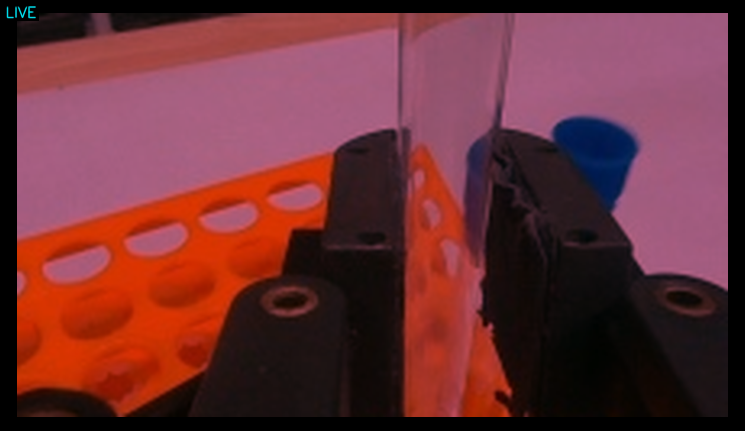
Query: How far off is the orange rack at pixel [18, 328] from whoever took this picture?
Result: 17.9 centimetres.
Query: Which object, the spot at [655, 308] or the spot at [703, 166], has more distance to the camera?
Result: The spot at [703, 166].
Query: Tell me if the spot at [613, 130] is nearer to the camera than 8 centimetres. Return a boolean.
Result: False
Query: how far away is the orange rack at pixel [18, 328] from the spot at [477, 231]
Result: 14.0 centimetres.
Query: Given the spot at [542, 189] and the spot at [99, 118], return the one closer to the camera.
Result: The spot at [542, 189].
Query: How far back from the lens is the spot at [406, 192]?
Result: 8.5 centimetres.
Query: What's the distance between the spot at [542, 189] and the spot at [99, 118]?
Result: 29.9 centimetres.
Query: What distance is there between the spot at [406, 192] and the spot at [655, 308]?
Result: 3.0 centimetres.
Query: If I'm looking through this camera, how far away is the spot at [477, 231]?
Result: 8.7 centimetres.
